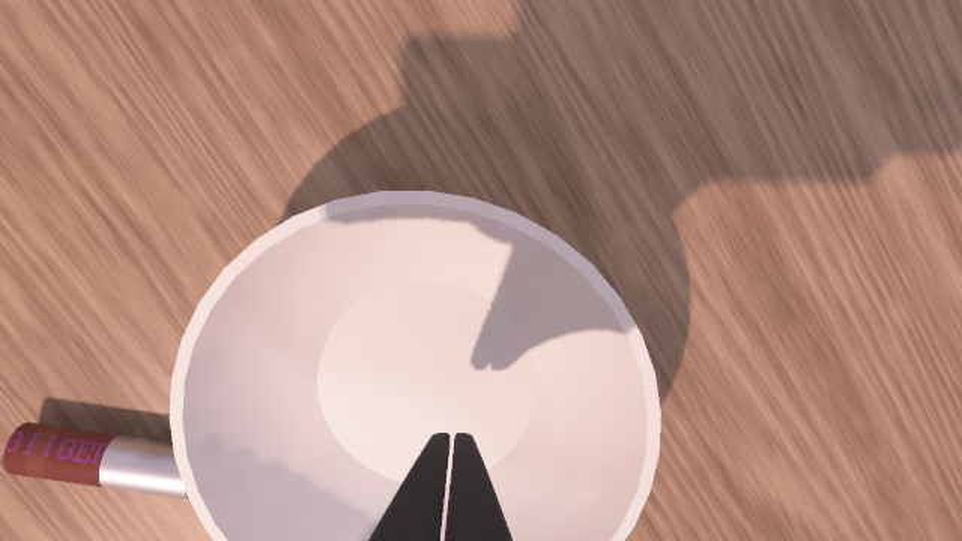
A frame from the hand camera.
**Question:** displacement to the battery, fingertip origin, gripper axes
Answer in a sentence.
**Answer:** Travel 98 mm left, 12 mm down and 13 mm forward.

**Question:** how far ahead along the gripper direction is the bowl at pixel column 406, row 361
Tell me briefly.
**Answer:** About 21 mm.

**Question:** pointing at the bowl: required horizontal and vertical move
Answer in a sentence.
**Answer:** Move the gripper 13 mm left and 13 mm up.

**Question:** How far must the end effector move forward until its tips are level with the spot at pixel column 901, row 468? Tell me briefly.
**Answer:** 24 mm or so.

**Question:** Please estimate how far the spot at pixel column 305, row 514 lies ahead of the gripper tips along its pointing axis. Tell me briefly.
**Answer:** 10 mm in the pointing direction.

